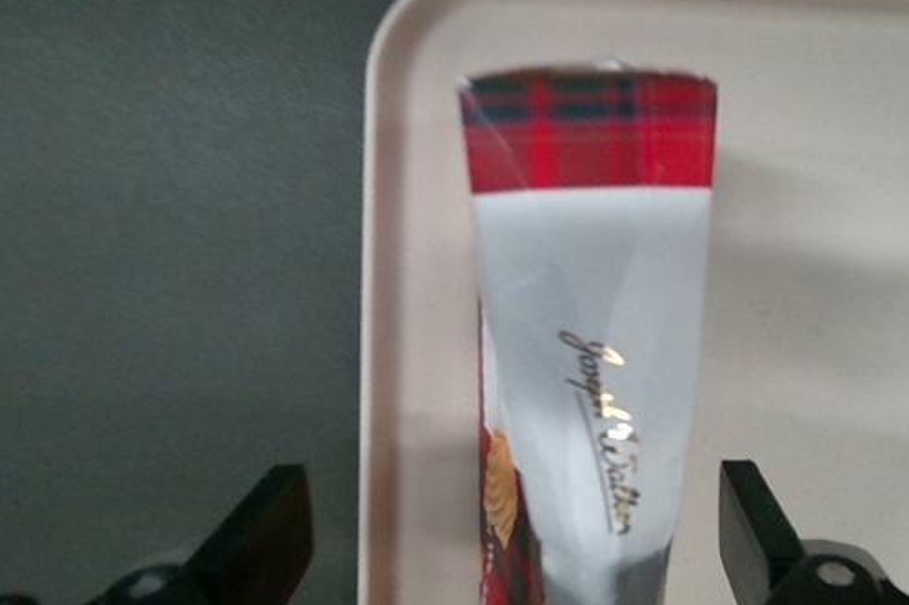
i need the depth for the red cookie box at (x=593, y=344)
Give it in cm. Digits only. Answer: 11.1
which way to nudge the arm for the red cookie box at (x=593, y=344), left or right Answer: right
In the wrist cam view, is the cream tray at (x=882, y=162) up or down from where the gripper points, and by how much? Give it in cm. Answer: up by 6.8
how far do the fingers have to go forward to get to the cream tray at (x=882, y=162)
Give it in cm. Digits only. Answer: 6.4
